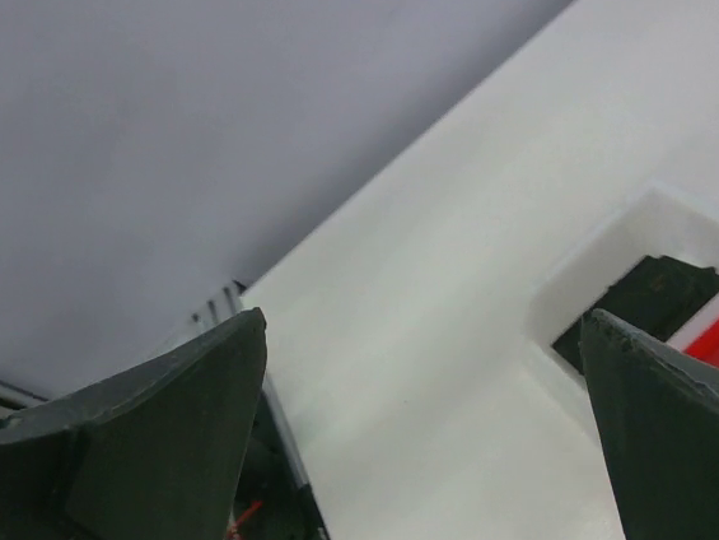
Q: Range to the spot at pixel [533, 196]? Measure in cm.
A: About 57.3cm
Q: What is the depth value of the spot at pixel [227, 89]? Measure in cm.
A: About 67.4cm
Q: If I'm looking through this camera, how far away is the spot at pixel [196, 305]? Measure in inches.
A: About 32.5in
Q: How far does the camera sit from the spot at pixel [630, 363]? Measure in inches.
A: About 4.2in
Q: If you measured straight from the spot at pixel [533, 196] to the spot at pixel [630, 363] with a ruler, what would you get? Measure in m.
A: About 0.493m
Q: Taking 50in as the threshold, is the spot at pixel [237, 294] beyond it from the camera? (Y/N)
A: N
